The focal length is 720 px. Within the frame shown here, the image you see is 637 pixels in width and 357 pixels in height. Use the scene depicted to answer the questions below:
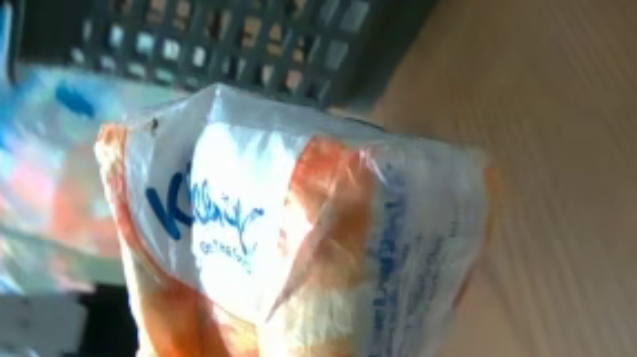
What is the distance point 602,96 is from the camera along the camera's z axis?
305 mm

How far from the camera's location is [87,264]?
1.25 m

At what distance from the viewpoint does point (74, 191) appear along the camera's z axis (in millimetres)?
1151

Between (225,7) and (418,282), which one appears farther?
(225,7)

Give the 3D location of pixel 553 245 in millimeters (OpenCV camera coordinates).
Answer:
(100, 28, 306)

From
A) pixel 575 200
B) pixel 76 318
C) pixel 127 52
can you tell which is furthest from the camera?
pixel 127 52

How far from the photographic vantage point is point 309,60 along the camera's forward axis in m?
0.55

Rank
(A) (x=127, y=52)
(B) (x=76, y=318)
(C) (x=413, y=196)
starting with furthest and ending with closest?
(A) (x=127, y=52), (B) (x=76, y=318), (C) (x=413, y=196)

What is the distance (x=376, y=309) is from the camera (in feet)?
0.24

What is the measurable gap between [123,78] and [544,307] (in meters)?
0.37

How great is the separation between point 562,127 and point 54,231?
103.7 cm

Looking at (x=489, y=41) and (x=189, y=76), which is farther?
(x=189, y=76)

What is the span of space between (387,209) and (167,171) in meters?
0.03

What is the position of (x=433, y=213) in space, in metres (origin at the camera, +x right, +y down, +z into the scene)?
(0.012, 0.004, 0.075)

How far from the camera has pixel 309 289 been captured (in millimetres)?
74

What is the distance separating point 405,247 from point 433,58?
0.45 meters

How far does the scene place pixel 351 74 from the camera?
1.846ft

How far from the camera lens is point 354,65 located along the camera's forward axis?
557 mm

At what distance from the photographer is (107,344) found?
18.75 inches

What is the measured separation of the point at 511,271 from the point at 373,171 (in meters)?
0.28

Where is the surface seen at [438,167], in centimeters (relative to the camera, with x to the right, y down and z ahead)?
(1.3, -0.1, 7.6)

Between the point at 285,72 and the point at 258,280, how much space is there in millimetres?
481
